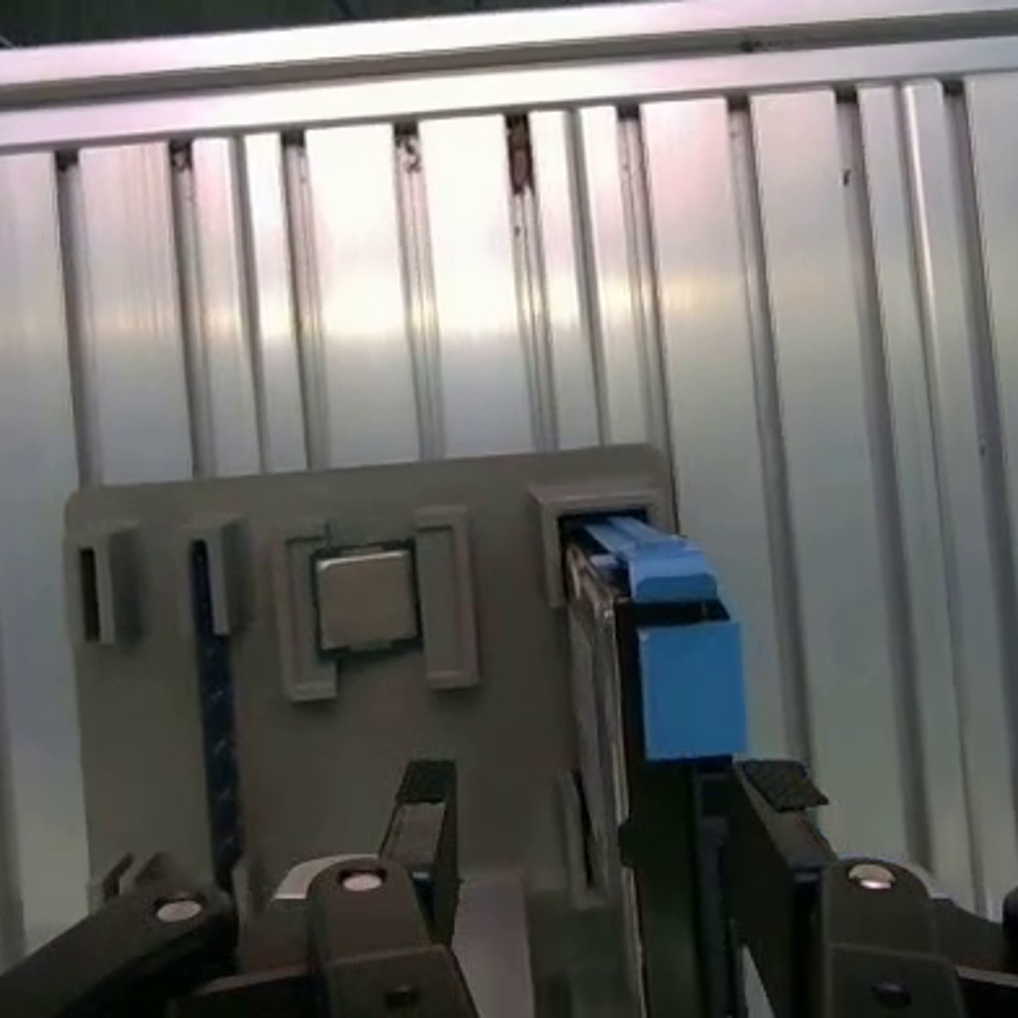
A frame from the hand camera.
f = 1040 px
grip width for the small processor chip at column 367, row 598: 3.2 centimetres.
